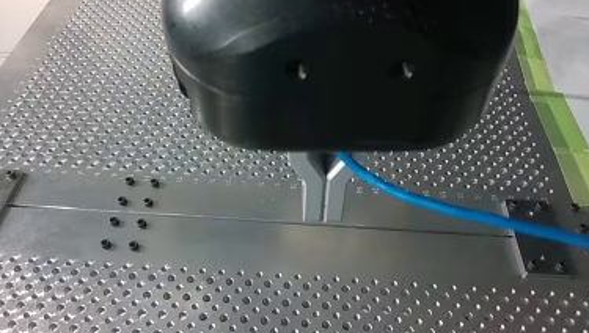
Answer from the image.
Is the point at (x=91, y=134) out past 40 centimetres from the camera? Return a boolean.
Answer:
true
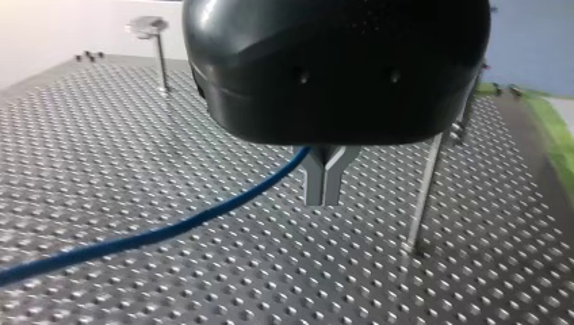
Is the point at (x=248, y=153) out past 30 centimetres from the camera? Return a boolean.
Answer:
true
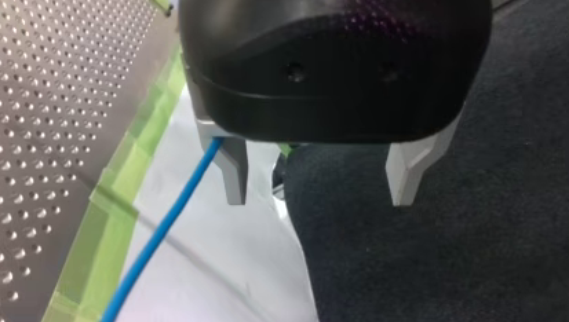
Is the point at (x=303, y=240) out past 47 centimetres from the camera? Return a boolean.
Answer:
true
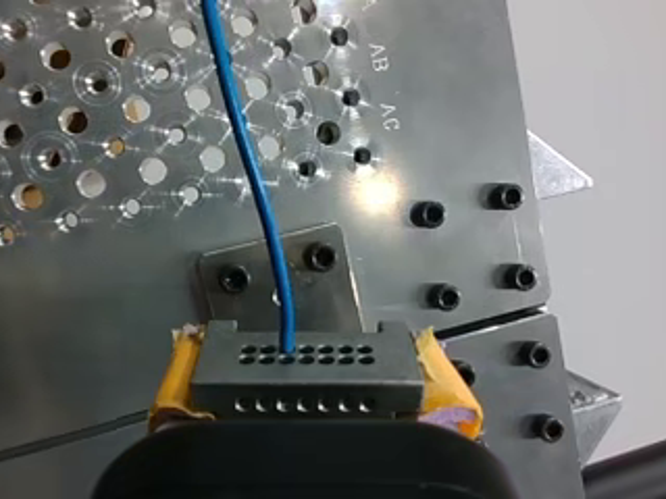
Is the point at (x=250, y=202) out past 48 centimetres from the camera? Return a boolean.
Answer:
false
